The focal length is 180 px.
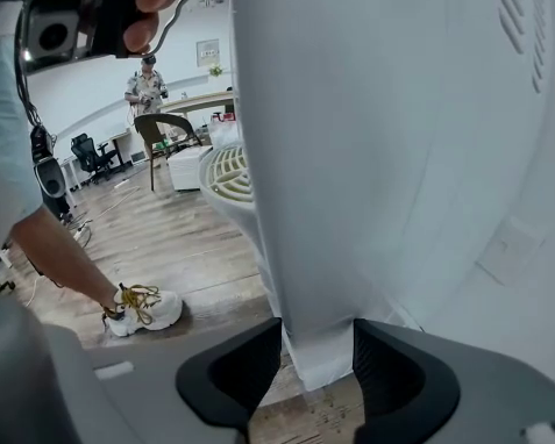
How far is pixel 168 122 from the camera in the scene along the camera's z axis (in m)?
1.20

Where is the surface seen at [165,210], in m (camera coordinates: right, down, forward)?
(-0.757, -0.079, 1.131)

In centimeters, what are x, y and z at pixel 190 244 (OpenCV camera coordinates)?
(-40.0, 9.9, 78.3)

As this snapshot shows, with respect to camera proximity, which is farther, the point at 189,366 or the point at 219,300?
the point at 219,300

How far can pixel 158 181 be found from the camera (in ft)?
5.84

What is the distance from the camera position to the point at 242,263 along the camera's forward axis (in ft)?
2.13

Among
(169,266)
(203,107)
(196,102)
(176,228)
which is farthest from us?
(203,107)

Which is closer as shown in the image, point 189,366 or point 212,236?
point 189,366

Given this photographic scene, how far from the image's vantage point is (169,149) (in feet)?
4.76

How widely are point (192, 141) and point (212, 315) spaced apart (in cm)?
158.8

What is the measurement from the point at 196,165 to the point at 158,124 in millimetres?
531

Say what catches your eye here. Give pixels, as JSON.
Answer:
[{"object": "glossy white upright panel", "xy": [314, 178]}]

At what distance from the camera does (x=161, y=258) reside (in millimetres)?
727

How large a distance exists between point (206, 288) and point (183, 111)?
208.5 cm

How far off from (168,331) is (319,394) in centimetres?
45.0

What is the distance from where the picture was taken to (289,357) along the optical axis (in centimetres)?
35.7

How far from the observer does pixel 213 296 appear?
0.54 metres

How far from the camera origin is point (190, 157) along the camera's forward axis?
1217 millimetres
